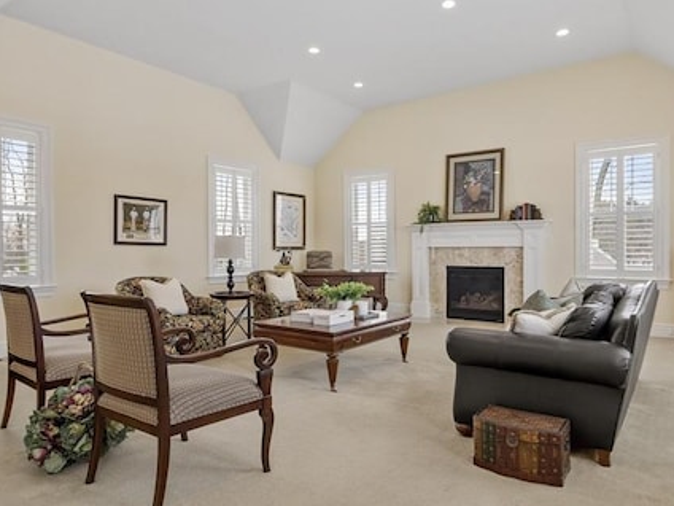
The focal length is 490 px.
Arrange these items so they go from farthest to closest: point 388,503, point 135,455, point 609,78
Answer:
point 609,78 → point 135,455 → point 388,503

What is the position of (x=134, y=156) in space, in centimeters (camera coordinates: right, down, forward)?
(-248, -118, 609)

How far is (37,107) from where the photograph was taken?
5281mm

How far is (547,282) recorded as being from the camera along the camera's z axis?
671 centimetres

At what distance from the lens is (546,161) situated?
6.75m

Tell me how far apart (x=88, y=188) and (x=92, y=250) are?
0.71 m

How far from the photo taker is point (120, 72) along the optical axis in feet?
19.6

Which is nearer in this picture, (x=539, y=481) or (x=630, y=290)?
(x=539, y=481)

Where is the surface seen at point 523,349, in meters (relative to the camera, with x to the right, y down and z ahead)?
(1.01, 0.52, 2.61)

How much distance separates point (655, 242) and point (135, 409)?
619cm

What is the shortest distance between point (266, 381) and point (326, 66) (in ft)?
16.6

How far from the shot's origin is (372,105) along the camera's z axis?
8235 millimetres

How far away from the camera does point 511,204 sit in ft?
23.1

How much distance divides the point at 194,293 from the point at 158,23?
10.9 feet

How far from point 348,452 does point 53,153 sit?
4.66 meters

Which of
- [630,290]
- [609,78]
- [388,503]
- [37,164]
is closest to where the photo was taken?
[388,503]

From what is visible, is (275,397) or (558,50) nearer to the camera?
(275,397)

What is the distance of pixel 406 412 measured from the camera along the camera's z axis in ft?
10.9

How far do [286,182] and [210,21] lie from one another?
11.0 feet

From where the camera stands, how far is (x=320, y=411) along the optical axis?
3.41 metres

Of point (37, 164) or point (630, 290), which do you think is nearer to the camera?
point (630, 290)

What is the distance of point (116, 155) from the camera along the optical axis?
593 cm

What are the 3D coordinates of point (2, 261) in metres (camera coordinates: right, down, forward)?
(-3.38, 0.09, 5.05)
